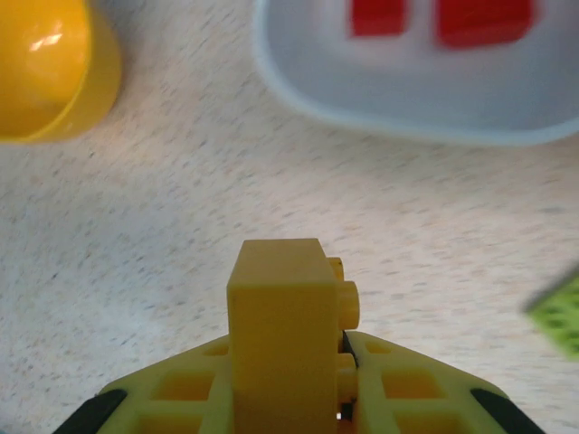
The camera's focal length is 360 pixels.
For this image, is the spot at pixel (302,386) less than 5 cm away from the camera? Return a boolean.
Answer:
false
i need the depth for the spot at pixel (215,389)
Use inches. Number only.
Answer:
2.5
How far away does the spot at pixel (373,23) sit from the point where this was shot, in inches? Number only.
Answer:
7.7
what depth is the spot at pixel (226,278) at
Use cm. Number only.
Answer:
23.7
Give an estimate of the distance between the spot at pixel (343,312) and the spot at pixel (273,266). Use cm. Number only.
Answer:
1.7
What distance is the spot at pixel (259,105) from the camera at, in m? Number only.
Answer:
0.233
